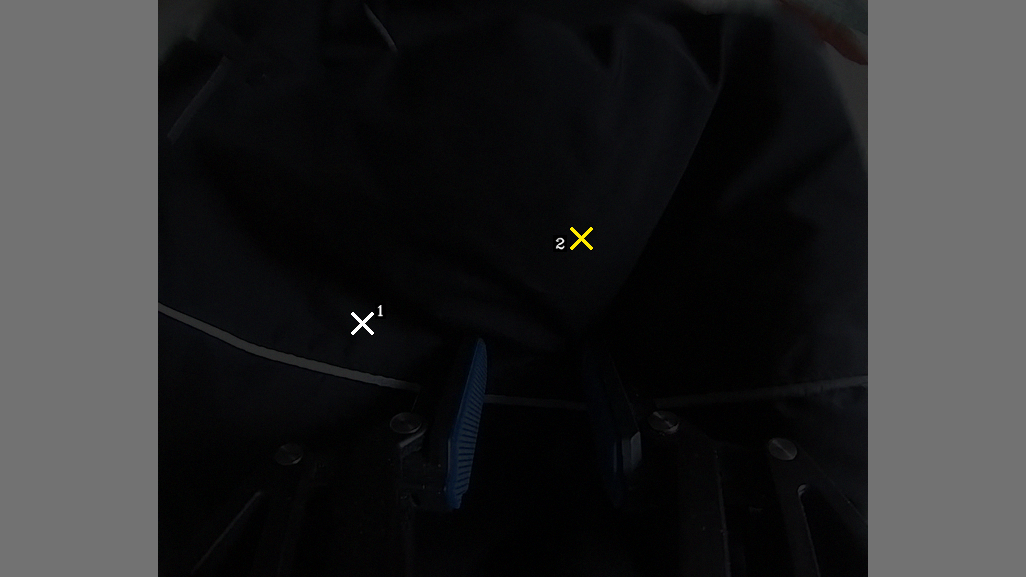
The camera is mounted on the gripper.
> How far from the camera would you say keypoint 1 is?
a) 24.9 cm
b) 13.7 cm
b) 13.7 cm
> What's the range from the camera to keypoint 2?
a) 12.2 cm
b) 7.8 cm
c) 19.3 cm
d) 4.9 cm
a) 12.2 cm
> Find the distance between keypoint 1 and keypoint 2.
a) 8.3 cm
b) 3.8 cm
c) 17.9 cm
a) 8.3 cm
